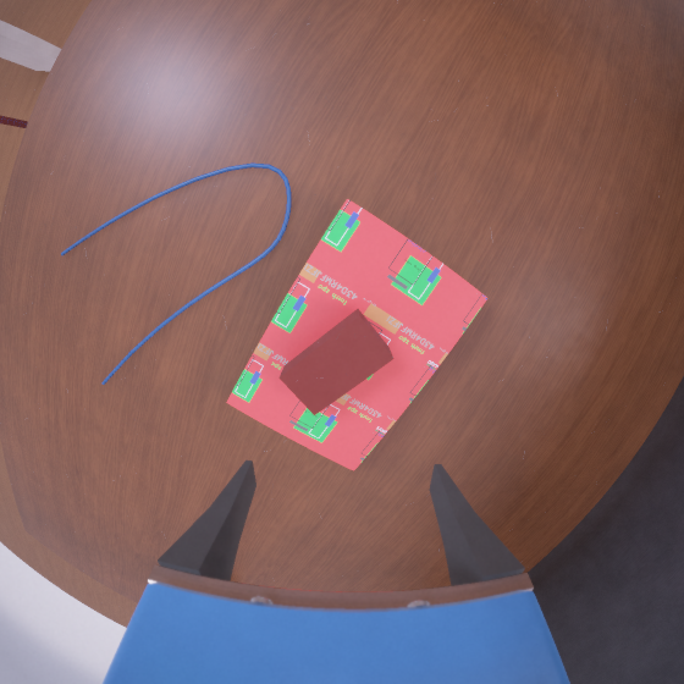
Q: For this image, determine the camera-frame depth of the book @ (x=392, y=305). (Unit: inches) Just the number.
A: 9.1
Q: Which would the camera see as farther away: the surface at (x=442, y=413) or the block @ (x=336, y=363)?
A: surface at (x=442, y=413)
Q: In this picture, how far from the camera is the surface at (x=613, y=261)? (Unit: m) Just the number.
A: 0.242
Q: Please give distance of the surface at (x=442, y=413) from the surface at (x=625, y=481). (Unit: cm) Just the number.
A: 40.6
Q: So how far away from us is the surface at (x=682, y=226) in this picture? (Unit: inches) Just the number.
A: 8.8
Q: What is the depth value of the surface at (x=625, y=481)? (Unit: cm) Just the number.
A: 36.9
